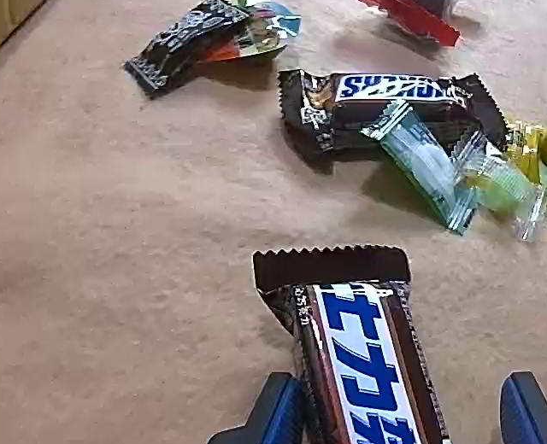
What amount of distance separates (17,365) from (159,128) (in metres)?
0.09

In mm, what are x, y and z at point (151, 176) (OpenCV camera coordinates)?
(-40, -15, 168)

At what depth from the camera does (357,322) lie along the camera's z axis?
0.380ft

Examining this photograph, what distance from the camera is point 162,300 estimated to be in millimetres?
140

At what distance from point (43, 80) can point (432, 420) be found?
18.9 centimetres

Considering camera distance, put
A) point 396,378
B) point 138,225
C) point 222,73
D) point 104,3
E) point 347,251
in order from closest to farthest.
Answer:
point 396,378 < point 347,251 < point 138,225 < point 222,73 < point 104,3

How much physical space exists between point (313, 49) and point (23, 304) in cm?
15.5

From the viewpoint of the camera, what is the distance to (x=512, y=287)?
0.15 m

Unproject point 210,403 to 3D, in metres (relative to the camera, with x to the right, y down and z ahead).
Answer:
(-0.017, 0.044, 0.123)

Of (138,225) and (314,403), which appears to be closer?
(314,403)

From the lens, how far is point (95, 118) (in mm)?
184

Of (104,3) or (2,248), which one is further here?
(104,3)

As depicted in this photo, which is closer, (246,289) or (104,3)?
(246,289)

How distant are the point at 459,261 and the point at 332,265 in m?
0.05

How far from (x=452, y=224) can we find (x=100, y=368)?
115 millimetres

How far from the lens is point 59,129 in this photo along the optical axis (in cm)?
17.9

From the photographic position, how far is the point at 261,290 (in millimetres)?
125

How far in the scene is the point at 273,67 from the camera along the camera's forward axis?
0.21 m

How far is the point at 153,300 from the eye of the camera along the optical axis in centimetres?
14.0

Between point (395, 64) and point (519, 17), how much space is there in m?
0.11

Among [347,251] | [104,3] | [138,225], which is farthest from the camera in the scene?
[104,3]

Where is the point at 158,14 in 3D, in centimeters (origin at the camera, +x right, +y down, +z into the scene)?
(-5.8, -9.6, 23.1)

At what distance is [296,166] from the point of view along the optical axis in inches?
6.91
